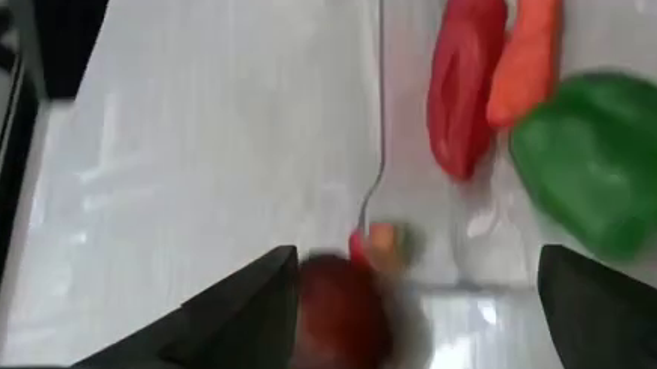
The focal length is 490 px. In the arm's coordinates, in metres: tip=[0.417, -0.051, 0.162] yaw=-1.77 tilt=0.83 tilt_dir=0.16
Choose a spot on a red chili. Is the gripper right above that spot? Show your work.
Red chili: at (463, 77)
Spot straight below the gripper: (508, 341)
Error right in the picture ≈ -0.003 m
Error up in the picture ≈ 0.127 m
Picture right, in the arm's axes = (cos(yaw), sin(yaw)) = (cos(-1.77), sin(-1.77)) = (-0.198, -0.980)
Picture up, in the arm's axes = (-sin(yaw), cos(yaw)) = (0.980, -0.198)
Move = error right × picture right + error up × picture up = -0.003 × (-0.198, -0.980) + 0.127 × (0.980, -0.198) = (0.125, -0.022) m
Goal = tip + move = (0.417, -0.051) + (0.125, -0.022) = (0.542, -0.073) m
Length of the move = √(0.125² + (-0.022)²) = 0.127 m
Lined up (within 0.02 m)? 0.127 ≥ 0.02, so no
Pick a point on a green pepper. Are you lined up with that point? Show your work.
Green pepper: at (618, 181)
Spot straight below the gripper: (508, 341)
Error right in the picture ≈ 0.057 m
Error up in the picture ≈ 0.052 m
Picture right, in the arm's axes = (cos(yaw), sin(yaw)) = (cos(-1.77), sin(-1.77)) = (-0.198, -0.980)
Picture up, in the arm's axes = (-sin(yaw), cos(yaw)) = (0.980, -0.198)
Move = error right × picture right + error up × picture up = 0.057 × (-0.198, -0.980) + 0.052 × (0.980, -0.198) = (0.040, -0.066) m
Goal = tip + move = (0.417, -0.051) + (0.040, -0.066) = (0.457, -0.117) m
Length of the move = √(0.040² + (-0.066)²) = 0.077 m
Lined up (within 0.02 m)? 0.077 ≥ 0.02, so no
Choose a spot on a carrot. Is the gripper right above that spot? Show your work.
Carrot: at (528, 30)
Spot straight below the gripper: (508, 341)
Error right in the picture ≈ 0.032 m
Error up in the picture ≈ 0.153 m
Picture right, in the arm's axes = (cos(yaw), sin(yaw)) = (cos(-1.77), sin(-1.77)) = (-0.198, -0.980)
Picture up, in the arm's axes = (-sin(yaw), cos(yaw)) = (0.980, -0.198)
Move = error right × picture right + error up × picture up = 0.032 × (-0.198, -0.980) + 0.153 × (0.980, -0.198) = (0.144, -0.062) m
Goal = tip + move = (0.417, -0.051) + (0.144, -0.062) = (0.561, -0.113) m
Length of the move = √(0.144² + (-0.062)²) = 0.157 m
Lined up (within 0.02 m)? 0.157 ≥ 0.02, so no
